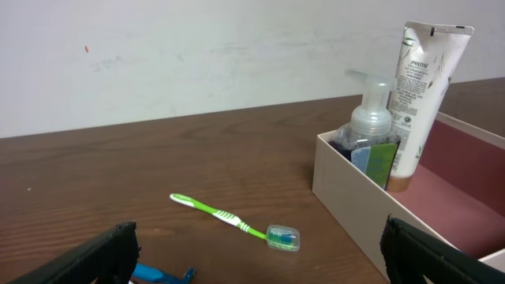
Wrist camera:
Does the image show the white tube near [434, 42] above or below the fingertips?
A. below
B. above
B
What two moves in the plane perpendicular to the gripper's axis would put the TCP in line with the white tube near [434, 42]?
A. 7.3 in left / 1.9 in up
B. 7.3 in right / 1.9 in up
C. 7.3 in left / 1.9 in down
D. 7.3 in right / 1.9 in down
B
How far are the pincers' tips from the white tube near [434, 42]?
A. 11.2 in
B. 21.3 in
A
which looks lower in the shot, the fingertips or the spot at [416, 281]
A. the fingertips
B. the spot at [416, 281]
B
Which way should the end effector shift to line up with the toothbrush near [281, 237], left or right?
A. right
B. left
A
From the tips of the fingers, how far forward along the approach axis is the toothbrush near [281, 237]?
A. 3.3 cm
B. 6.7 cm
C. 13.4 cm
C
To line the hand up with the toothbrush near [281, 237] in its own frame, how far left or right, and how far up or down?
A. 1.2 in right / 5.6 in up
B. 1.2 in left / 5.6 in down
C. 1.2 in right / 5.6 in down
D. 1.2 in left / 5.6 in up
C
